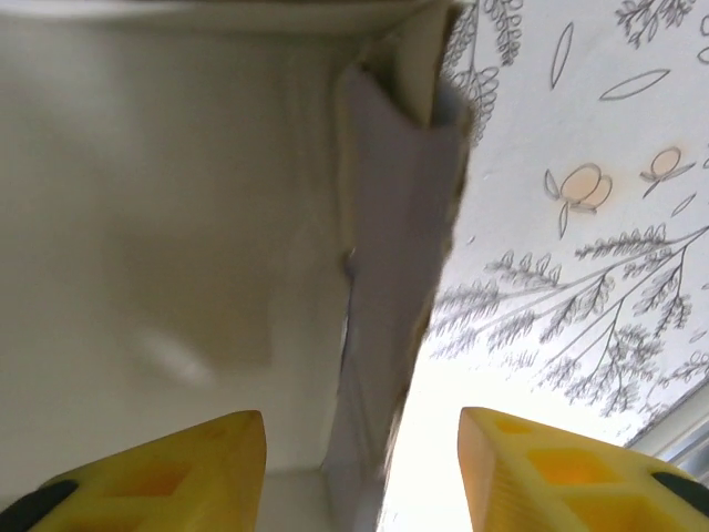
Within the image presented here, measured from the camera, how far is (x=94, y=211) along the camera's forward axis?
81 millimetres

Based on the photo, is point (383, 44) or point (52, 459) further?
point (52, 459)

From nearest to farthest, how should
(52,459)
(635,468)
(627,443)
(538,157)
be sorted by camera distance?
(635,468), (538,157), (52,459), (627,443)

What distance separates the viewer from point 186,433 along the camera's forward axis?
78 mm

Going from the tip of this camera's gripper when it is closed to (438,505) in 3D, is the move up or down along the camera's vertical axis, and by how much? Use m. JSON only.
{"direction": "down", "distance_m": 0.065}

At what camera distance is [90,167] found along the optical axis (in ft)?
0.251

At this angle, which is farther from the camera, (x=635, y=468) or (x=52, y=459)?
(x=52, y=459)

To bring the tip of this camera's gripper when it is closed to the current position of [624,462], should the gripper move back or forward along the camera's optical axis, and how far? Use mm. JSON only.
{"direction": "back", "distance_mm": 27}

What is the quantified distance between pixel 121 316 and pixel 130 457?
3.7cm

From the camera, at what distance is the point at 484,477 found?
0.256 ft

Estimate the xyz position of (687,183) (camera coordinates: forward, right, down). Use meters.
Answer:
(0.103, 0.079, -0.020)

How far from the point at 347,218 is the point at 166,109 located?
0.040m

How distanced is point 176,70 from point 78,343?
0.067 meters

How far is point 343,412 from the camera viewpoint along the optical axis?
4.76 inches

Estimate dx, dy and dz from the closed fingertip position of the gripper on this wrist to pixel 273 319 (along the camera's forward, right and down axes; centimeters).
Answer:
(1.2, -2.2, -2.2)

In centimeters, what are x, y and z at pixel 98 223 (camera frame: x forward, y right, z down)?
(8.3, -5.0, -0.8)

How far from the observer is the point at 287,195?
8.7 cm

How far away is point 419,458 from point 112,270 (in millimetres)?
119

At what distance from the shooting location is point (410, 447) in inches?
5.86

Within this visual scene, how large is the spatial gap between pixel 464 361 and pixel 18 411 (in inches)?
4.66

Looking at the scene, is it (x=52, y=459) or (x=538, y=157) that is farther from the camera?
(x=52, y=459)

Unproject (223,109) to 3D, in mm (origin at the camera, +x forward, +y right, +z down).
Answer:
(75, -24, -27)

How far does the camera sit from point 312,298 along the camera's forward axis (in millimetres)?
104

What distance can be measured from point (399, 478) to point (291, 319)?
9.1cm

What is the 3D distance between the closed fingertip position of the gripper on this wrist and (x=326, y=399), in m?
0.033

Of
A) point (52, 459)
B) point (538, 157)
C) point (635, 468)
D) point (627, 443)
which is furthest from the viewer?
point (627, 443)

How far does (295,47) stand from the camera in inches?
2.85
